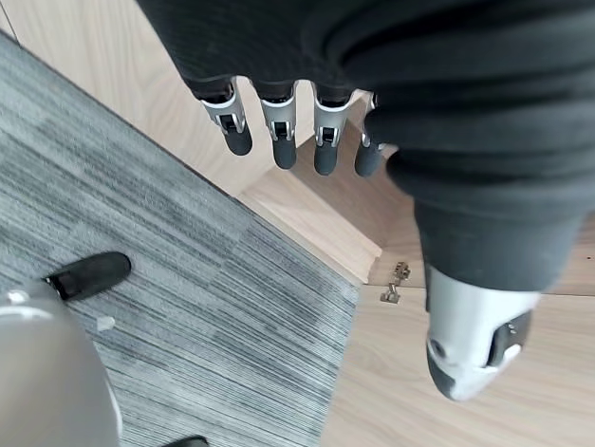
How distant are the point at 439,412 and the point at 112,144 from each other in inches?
29.04

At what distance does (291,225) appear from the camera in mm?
653

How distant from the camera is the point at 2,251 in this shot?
473 mm

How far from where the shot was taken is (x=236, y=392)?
0.612 meters

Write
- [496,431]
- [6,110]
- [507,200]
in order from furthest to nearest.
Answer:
1. [6,110]
2. [496,431]
3. [507,200]

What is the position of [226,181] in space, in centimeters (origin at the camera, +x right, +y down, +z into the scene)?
(-13.9, -8.2, 59.4)

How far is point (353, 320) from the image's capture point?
28.27 inches

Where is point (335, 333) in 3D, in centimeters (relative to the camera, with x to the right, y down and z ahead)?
(9.9, 28.5, 74.8)

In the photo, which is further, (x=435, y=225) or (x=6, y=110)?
(x=6, y=110)

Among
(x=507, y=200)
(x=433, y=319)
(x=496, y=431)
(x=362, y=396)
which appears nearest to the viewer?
(x=507, y=200)

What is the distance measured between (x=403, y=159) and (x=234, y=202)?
2.042ft

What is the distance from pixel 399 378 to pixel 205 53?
0.623 metres

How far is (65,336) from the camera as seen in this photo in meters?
0.260

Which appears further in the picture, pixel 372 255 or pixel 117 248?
pixel 372 255

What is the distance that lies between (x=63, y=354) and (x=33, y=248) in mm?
346

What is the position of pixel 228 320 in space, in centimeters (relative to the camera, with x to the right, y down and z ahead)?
(-14.6, 20.6, 62.2)

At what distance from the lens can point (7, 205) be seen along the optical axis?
483 millimetres

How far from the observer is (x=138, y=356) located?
53.7 centimetres

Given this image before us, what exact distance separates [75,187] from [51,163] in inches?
1.98

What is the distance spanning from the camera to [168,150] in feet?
1.952

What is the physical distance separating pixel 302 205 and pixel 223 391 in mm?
427

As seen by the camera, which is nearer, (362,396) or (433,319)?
(433,319)

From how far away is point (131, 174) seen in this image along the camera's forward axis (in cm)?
57.5
